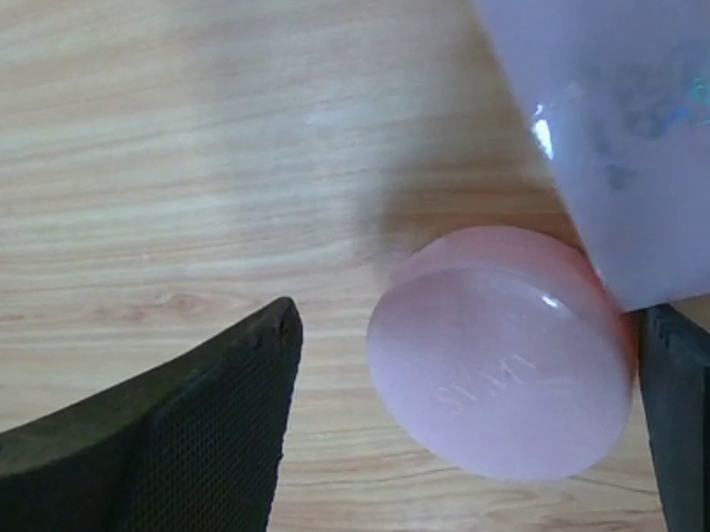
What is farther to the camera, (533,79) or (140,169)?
(140,169)

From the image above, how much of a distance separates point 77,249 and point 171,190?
0.041 metres

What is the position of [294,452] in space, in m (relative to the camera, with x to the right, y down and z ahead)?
(-0.015, 0.051, 0.214)

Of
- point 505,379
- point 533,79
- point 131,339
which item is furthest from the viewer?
point 131,339

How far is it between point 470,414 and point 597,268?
39mm

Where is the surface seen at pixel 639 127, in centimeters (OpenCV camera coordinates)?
(4.4, -2.2, 11.0)

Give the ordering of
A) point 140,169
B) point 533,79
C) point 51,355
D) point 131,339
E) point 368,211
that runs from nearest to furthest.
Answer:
point 533,79 → point 368,211 → point 140,169 → point 131,339 → point 51,355

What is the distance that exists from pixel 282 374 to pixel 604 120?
73 mm

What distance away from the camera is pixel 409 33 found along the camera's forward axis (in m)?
0.135

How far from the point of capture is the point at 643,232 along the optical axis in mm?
119

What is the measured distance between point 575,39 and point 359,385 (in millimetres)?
107

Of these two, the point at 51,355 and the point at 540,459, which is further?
the point at 51,355

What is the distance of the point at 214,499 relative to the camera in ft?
0.360

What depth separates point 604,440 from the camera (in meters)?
0.138

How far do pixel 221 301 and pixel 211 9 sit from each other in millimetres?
73

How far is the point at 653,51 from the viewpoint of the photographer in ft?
0.341

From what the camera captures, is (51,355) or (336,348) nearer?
(336,348)

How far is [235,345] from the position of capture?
121mm

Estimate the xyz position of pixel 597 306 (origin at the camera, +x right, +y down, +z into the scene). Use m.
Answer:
(0.043, 0.007, 0.128)

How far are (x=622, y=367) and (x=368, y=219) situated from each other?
2.41 inches

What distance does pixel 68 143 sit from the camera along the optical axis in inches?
7.43

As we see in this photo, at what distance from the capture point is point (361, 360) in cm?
18.4

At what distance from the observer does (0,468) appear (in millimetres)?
76
